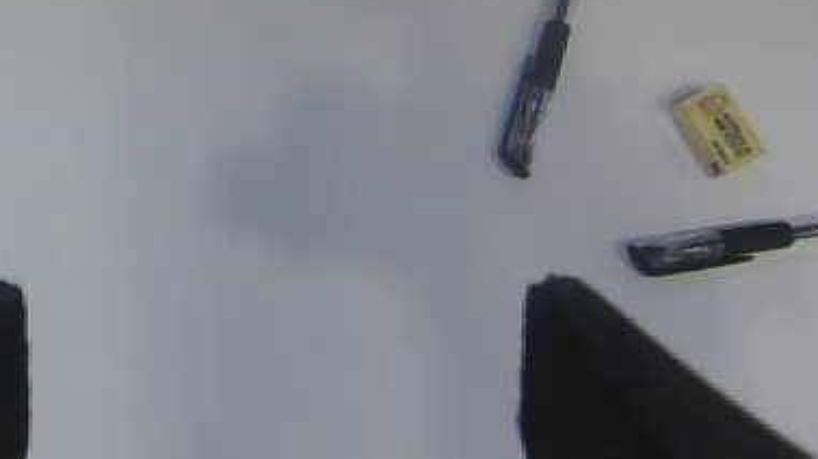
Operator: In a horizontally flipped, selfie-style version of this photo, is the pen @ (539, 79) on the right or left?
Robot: left
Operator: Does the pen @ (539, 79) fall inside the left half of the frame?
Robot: no
